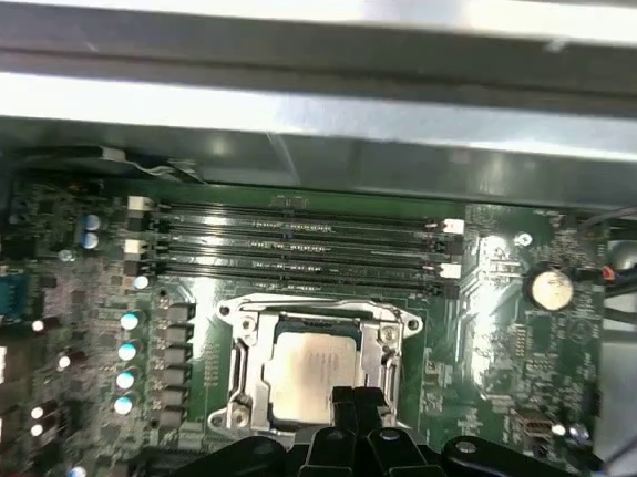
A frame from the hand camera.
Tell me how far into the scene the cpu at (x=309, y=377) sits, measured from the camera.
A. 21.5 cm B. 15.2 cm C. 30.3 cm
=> A
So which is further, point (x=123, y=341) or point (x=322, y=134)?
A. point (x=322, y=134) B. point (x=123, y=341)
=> B
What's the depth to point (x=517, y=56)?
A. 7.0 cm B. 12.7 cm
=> A
